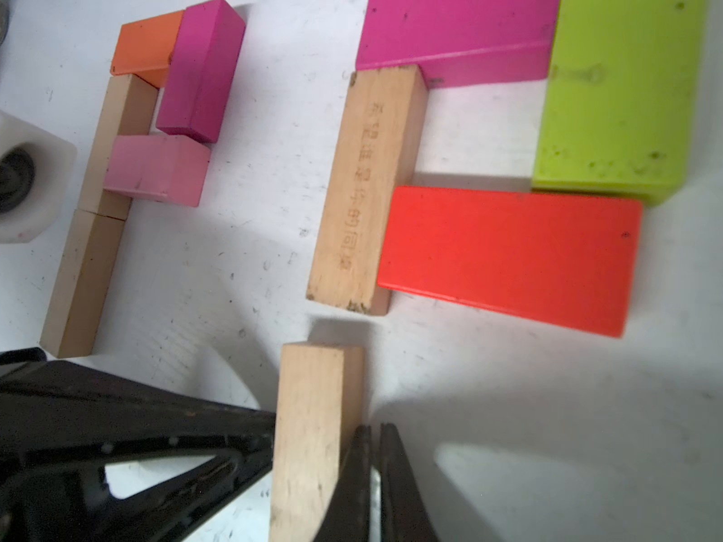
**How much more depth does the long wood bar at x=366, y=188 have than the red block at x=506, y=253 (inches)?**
0.8 inches

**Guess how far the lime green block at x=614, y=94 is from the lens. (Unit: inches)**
2.8 inches

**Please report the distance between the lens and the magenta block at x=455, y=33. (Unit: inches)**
3.6 inches

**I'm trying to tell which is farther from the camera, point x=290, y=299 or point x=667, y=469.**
point x=290, y=299

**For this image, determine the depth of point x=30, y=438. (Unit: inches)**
3.1 inches

